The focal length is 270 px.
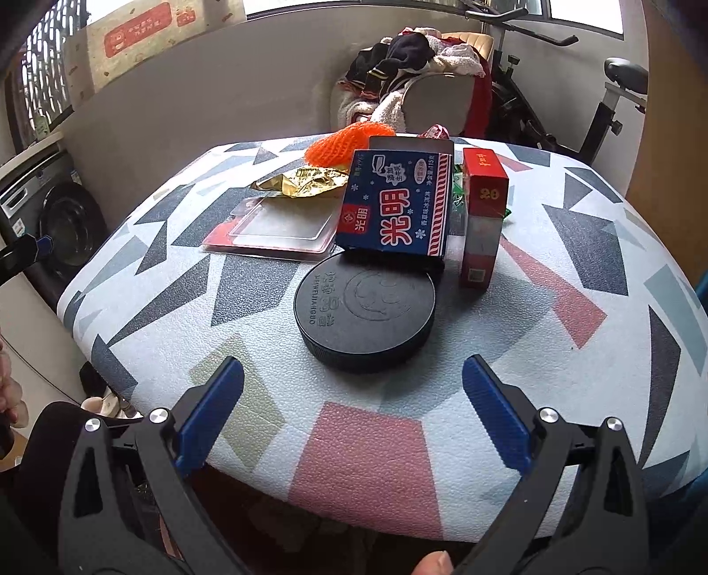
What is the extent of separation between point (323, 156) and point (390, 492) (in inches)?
13.41

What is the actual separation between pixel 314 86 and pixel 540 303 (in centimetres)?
129.6

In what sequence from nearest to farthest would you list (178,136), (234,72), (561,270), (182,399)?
(182,399)
(561,270)
(234,72)
(178,136)

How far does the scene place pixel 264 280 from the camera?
0.225 m

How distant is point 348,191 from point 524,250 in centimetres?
16.4

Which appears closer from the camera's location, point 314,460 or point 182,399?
point 182,399

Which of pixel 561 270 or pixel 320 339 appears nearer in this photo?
pixel 320 339

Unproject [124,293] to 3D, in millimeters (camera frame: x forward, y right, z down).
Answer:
(243, -278, 12)

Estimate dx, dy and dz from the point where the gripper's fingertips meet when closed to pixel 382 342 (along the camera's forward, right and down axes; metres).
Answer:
(0.018, 0.015, -0.004)

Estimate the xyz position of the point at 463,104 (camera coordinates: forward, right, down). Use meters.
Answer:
(0.740, 0.376, -0.619)

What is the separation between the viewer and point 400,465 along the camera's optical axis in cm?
11.5

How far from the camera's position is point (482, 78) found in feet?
2.172

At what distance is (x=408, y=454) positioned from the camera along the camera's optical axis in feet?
0.392

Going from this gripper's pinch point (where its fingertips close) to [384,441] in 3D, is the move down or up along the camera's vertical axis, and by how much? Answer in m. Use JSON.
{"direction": "down", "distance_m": 0.047}

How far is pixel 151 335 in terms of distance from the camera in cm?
19.4

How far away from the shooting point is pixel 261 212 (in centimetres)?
29.5

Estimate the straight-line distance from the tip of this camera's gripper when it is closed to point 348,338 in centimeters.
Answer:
2.4

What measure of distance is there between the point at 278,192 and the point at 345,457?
1.056 ft

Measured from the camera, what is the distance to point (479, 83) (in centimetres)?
67.8

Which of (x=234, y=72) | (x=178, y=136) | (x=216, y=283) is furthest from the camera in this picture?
(x=178, y=136)

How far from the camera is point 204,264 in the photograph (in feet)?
0.835

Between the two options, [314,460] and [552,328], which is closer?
[314,460]

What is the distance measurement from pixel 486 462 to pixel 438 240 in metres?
0.139

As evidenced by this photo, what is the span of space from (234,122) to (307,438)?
1323 millimetres

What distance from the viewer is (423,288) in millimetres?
171

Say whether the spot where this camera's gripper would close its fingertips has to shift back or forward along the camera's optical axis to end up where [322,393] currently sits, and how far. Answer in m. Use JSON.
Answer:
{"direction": "forward", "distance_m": 0.021}

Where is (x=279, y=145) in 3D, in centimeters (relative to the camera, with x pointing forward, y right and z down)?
(53.0, -16.4, -30.4)
